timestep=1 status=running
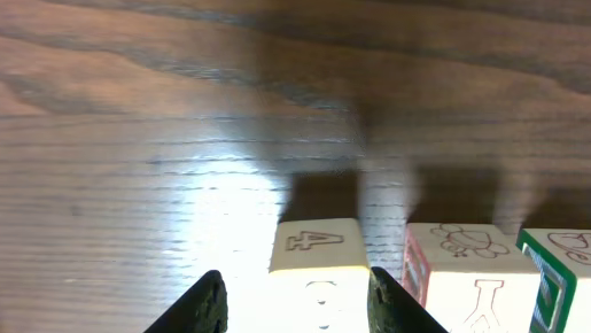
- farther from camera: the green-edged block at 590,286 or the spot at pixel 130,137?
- the spot at pixel 130,137
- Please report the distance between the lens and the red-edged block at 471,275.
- around 10.4 cm
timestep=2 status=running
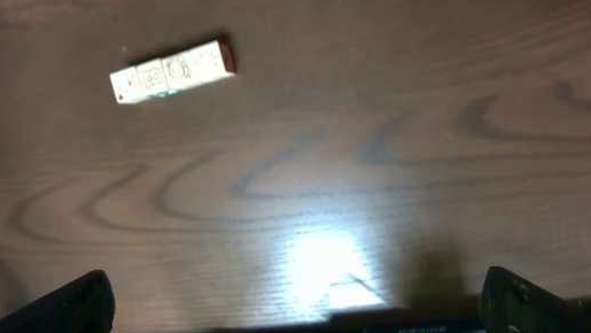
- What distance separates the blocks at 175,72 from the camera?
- around 35.0 cm
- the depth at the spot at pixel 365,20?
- around 33.8 cm
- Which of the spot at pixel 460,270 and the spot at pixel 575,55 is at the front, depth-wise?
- the spot at pixel 575,55
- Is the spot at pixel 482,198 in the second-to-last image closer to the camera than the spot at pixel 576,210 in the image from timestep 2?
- yes
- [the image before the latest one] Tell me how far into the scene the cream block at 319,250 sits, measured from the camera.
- around 11.3 cm
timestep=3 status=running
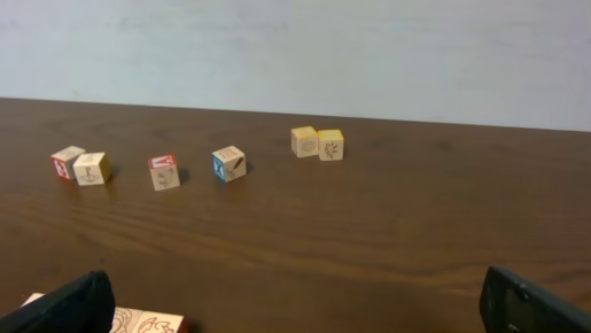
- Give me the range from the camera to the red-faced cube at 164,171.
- around 42.2 cm
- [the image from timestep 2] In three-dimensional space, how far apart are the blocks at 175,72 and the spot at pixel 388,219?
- around 24.8 cm
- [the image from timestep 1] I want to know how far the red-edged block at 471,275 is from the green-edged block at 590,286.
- around 3.2 cm
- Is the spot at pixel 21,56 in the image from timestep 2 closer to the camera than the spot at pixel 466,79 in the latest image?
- yes
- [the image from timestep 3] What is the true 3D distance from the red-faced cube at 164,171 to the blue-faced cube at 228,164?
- around 7.3 cm
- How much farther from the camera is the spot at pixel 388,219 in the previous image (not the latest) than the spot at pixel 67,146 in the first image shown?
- 23.5 cm
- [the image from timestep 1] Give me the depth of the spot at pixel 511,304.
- around 10.6 cm
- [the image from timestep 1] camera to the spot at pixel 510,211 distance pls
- around 12.9 cm
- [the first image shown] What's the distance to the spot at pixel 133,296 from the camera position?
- around 14.7 cm
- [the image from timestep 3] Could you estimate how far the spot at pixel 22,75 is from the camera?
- around 68.9 cm
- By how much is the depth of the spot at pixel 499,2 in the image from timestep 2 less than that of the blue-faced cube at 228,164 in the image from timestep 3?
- 11.7 cm
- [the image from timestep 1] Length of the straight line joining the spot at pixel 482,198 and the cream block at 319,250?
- around 6.1 cm
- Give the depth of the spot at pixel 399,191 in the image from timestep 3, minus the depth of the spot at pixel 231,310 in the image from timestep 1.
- 27.8 cm
